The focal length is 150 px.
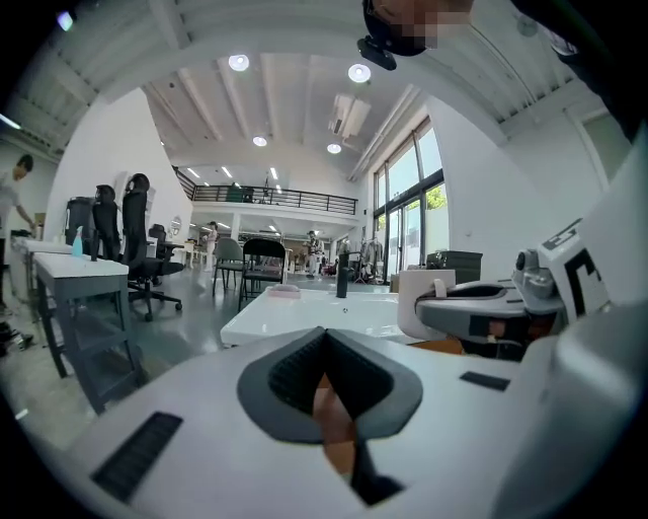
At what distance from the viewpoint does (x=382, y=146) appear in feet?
14.05

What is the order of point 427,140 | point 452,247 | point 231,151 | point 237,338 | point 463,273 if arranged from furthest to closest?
1. point 231,151
2. point 427,140
3. point 452,247
4. point 463,273
5. point 237,338

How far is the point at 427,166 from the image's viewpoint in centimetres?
291.5

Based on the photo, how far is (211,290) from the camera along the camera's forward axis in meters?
2.03

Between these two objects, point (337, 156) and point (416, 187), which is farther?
point (337, 156)

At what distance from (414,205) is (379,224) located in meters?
1.76

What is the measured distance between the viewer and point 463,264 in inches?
51.36

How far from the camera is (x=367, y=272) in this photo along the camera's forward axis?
478.2cm

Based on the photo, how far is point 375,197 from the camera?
5435 millimetres

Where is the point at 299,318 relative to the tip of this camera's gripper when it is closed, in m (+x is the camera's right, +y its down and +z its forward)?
(-0.063, 0.084, 0.211)

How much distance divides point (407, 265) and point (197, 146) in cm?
903.9

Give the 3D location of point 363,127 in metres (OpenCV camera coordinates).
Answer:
(1.321, -4.277, 4.055)

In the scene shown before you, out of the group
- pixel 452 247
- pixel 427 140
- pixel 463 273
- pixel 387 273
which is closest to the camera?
pixel 463 273

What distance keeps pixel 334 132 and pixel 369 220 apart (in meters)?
3.20

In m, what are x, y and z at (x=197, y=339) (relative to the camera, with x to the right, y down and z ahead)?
(-0.874, 0.573, 0.803)

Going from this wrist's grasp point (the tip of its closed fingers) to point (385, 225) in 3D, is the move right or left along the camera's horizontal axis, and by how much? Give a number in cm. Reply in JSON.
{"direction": "right", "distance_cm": 198.2}

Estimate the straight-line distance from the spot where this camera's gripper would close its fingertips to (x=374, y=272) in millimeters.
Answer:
4819

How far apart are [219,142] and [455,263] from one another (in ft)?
27.43

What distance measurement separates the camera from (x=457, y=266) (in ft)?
4.34

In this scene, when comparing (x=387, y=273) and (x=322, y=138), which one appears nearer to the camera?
(x=387, y=273)

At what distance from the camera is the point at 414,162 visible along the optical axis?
3357mm

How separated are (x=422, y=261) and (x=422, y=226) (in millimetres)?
788

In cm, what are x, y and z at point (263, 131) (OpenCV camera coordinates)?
(-238.5, -498.4, 481.3)

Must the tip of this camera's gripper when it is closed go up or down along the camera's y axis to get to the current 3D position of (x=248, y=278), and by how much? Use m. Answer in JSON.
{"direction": "down", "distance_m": 0.166}

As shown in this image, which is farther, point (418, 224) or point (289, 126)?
point (289, 126)

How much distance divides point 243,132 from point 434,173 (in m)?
6.80

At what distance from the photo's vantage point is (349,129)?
4183mm
